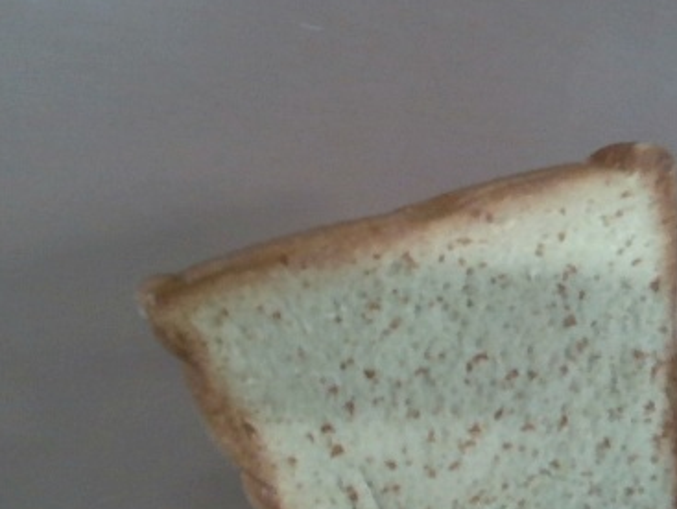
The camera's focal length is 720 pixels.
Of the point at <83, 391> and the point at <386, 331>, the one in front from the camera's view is the point at <386, 331>.
